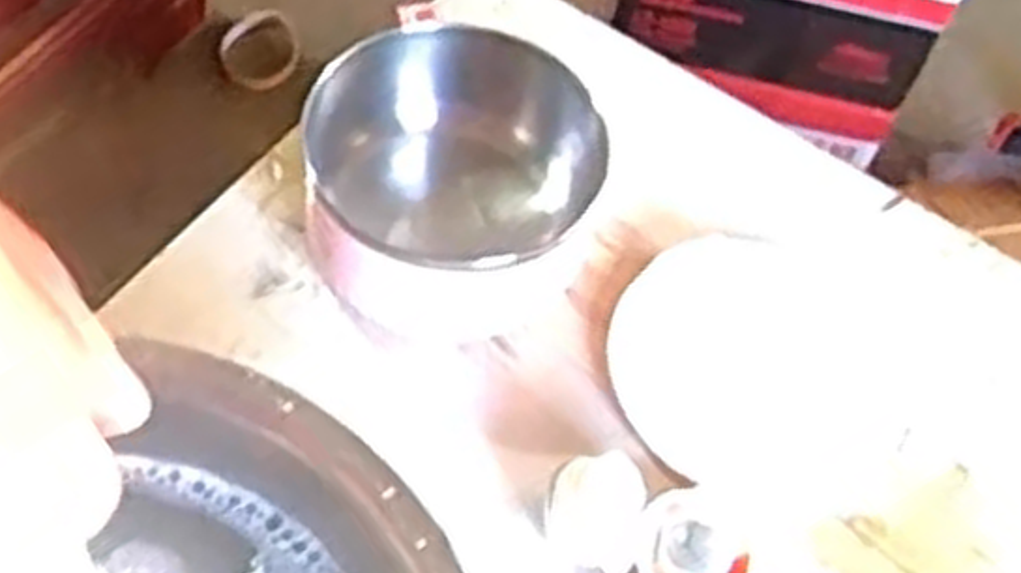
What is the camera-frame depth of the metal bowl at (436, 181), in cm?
70.7
